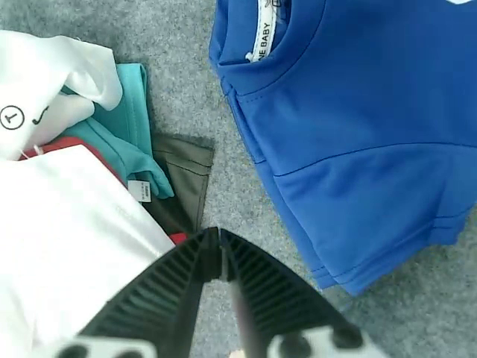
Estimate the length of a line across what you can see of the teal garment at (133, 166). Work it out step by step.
Physical size ≈ 7.2 cm
Edges: (72, 126), (172, 192)
Size in the image = √((172 − 72)² + (192 − 126)²) = 120 px
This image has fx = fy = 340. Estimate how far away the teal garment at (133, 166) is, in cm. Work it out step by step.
Depth = focal length × physical size / size in the image = 340 × 7.2 / 120 = 20.4 cm
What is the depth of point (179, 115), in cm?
22.8
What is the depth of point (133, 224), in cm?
18.8
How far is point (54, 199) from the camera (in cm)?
16.5
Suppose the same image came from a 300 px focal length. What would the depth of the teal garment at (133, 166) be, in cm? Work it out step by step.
Depth = focal length × physical size / size in the image = 300 × 7.2 / 120 = 18.0 cm
